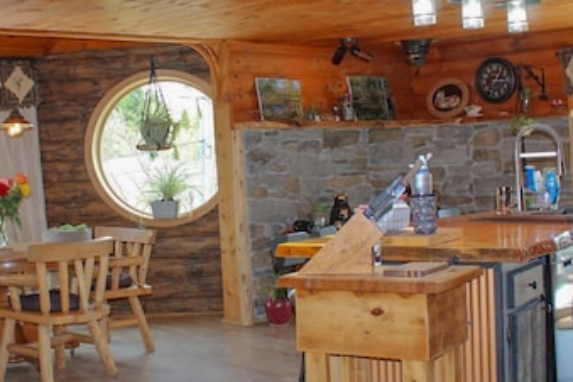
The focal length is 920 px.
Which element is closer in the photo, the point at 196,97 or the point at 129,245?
the point at 129,245

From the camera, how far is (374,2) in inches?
220

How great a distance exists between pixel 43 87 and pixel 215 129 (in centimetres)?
173

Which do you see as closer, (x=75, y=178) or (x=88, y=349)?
(x=88, y=349)

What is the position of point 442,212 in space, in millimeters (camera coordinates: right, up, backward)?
(1029, -139, -6201)

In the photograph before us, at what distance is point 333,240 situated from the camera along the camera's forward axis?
10.6 ft

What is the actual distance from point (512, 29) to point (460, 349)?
1529mm

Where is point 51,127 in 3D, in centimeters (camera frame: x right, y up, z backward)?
(-204, 55, -787)

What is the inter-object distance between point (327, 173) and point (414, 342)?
4.79 meters

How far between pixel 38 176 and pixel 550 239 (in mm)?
5157

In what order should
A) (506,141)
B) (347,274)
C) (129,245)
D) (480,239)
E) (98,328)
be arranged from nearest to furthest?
1. (347,274)
2. (480,239)
3. (98,328)
4. (129,245)
5. (506,141)

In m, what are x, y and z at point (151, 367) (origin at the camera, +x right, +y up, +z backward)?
(-0.85, -1.11, -5.75)

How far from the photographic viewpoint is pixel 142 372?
18.4ft

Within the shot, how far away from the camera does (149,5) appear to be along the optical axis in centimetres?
525

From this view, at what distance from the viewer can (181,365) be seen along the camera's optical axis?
18.9ft

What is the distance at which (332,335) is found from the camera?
10.3 ft

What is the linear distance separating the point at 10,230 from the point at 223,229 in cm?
188

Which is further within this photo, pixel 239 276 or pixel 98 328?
pixel 239 276

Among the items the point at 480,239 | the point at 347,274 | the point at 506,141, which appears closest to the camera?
the point at 347,274

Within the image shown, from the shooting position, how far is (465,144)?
793 cm

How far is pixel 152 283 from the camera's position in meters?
7.74

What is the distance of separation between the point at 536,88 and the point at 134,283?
12.3 feet

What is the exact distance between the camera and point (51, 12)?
526cm
